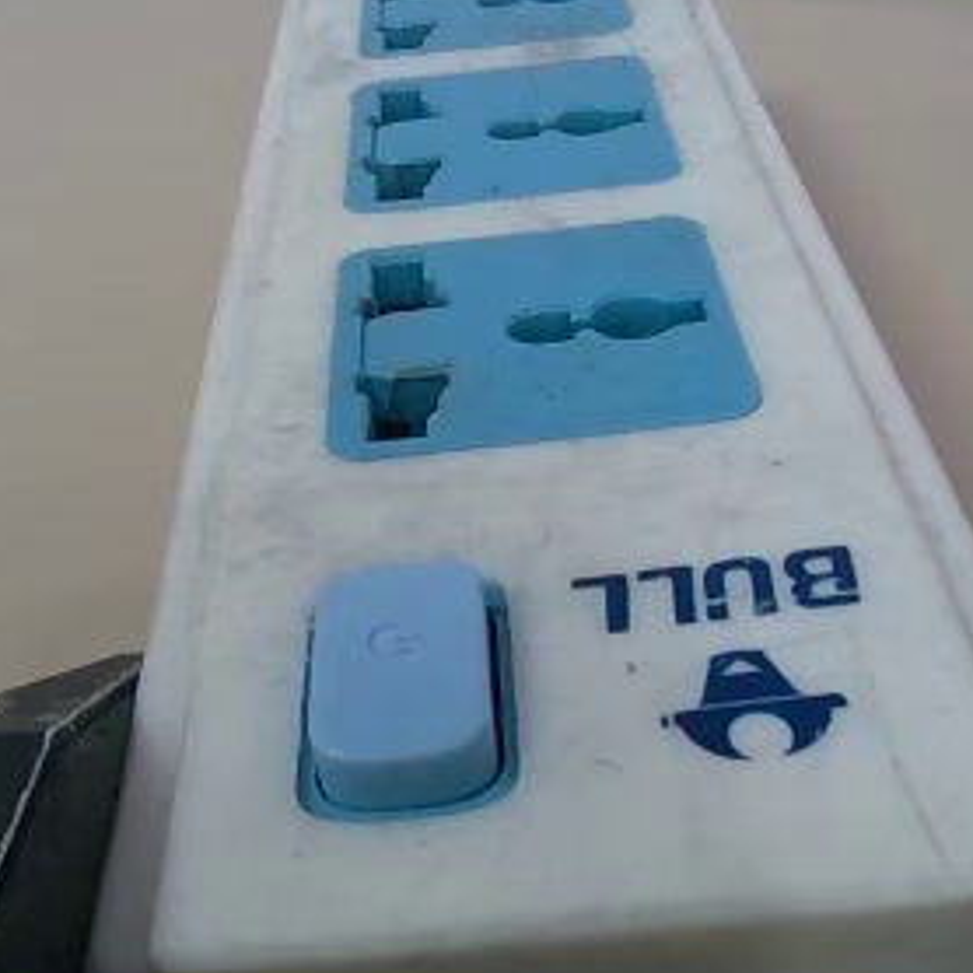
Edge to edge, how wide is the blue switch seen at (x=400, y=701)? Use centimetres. 1.0 centimetres
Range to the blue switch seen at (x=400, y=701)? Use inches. 3.0 inches
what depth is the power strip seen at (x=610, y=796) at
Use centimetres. 7.5 centimetres
